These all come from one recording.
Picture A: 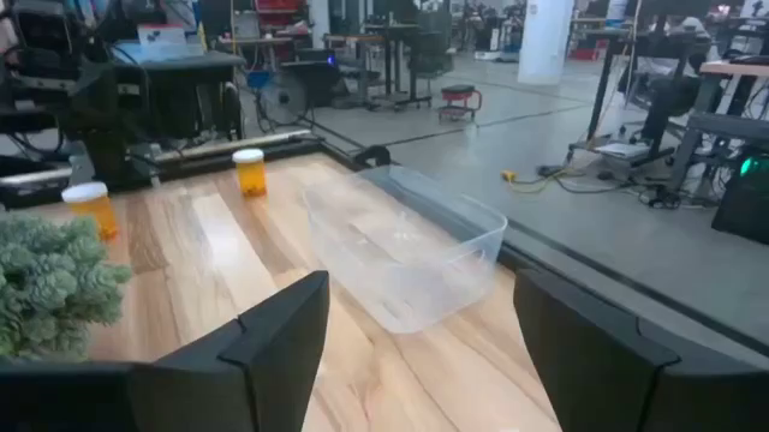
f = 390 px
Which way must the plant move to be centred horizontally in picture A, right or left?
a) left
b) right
b
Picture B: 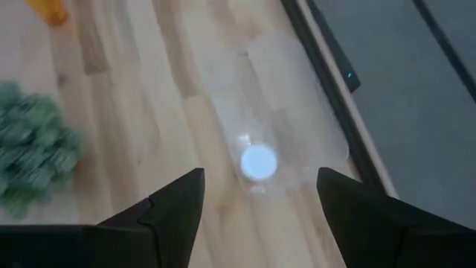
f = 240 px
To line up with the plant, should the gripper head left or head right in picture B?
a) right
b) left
b
